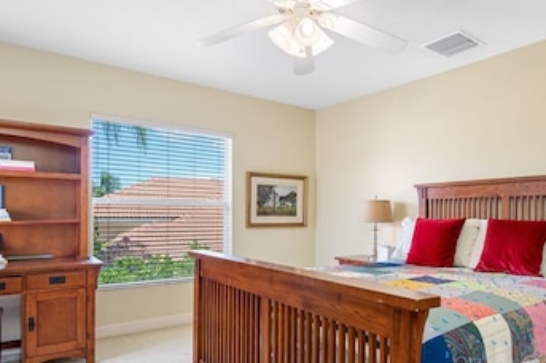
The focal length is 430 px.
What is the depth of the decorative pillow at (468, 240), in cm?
344.1
